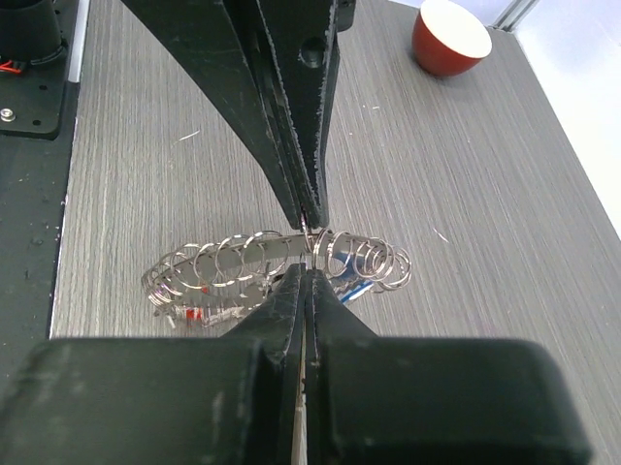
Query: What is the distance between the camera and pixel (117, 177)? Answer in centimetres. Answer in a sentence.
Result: The estimated depth of pixel (117, 177) from the camera is 33.2 cm.
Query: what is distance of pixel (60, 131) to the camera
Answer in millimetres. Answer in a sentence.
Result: The camera sees pixel (60, 131) at a depth of 332 mm.
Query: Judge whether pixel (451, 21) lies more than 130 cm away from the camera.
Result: no
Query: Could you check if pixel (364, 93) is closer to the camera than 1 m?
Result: yes
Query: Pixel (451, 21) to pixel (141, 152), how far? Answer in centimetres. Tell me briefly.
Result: Straight-line distance, pixel (451, 21) to pixel (141, 152): 47.7 cm.
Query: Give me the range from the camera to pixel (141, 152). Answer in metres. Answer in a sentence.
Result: The z-distance from the camera to pixel (141, 152) is 0.350 m.
